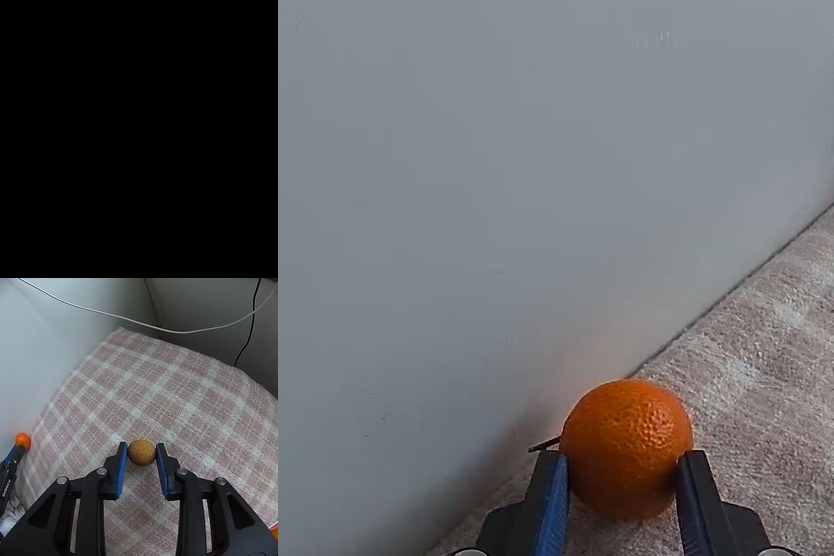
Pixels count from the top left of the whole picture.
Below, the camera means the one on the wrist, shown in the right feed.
how wide is the orange seen at <627, 449>, more than 5 cm? Format: JSON
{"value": false}
What's the camera depth reading for the orange seen at <627, 449>? Report lengths in centimeters. Round it. Format: JSON
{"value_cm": 11}
